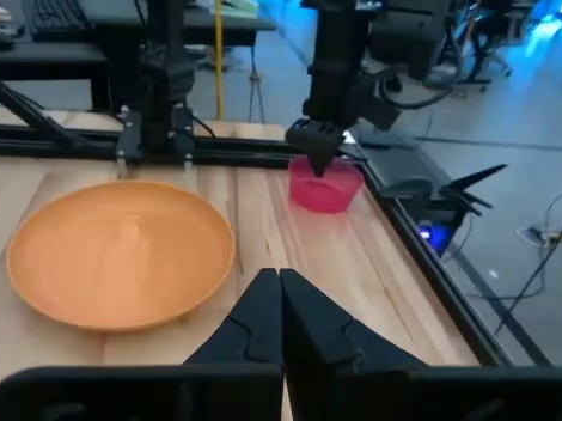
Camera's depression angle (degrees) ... 35
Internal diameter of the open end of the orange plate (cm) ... 23.3
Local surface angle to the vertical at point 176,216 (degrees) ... 68
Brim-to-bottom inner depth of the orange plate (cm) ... 2.5
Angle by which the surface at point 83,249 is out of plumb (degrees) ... 87
